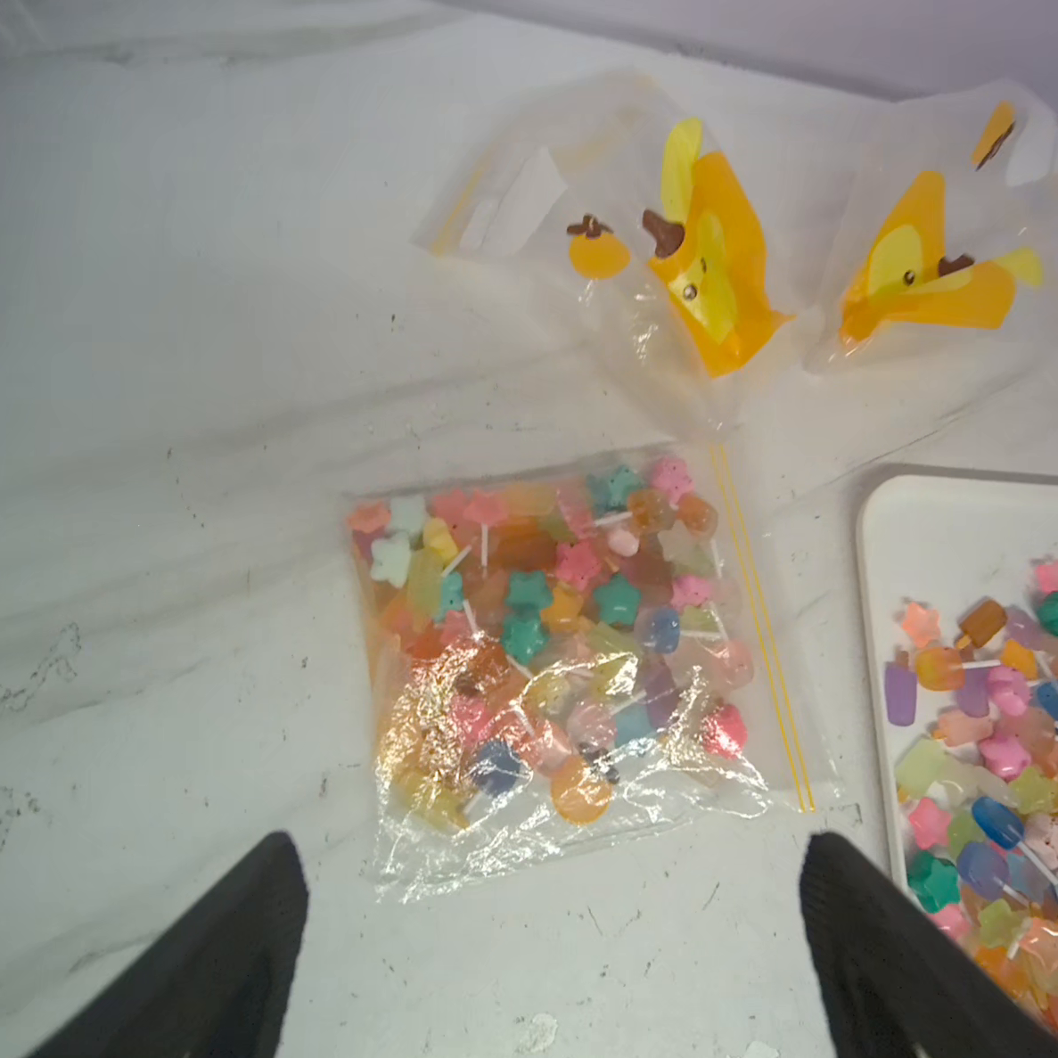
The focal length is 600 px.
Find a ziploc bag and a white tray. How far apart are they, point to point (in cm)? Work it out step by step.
Ziploc bag: at (573, 652), depth ~ 28.3 cm
White tray: at (947, 537), depth ~ 33.5 cm
Offset across the image ~ 21.6 cm
Depth offset = 33.5 - 28.3 = 5.2 cm
Total distance = sqrt(offset across the image**2 + depth offset**2) = sqrt(21.6**2 + 5.2**2) = 22.2 cm
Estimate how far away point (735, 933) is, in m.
0.27
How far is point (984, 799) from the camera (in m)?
0.29
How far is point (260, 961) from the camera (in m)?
0.08
